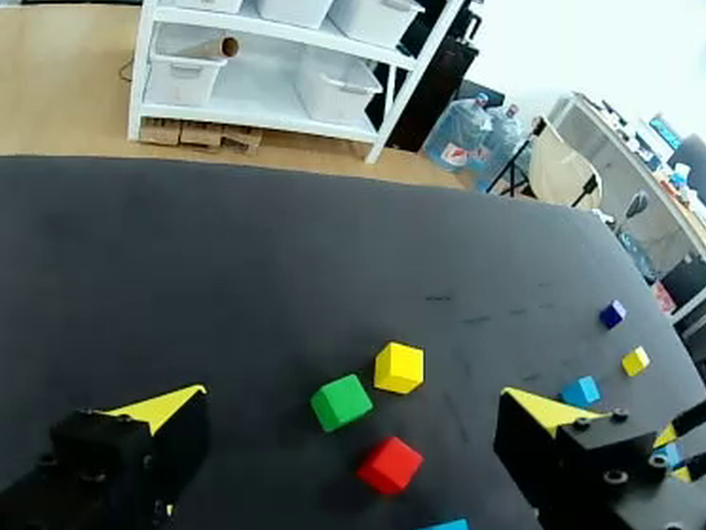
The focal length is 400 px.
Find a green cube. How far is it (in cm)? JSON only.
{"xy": [340, 401], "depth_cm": 26.5}
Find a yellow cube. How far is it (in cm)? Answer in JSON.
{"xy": [399, 363], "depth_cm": 30.7}
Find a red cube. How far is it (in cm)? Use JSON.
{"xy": [391, 466], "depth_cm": 24.6}
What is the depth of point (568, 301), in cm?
52.2
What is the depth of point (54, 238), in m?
0.273
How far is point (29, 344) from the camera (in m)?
0.212
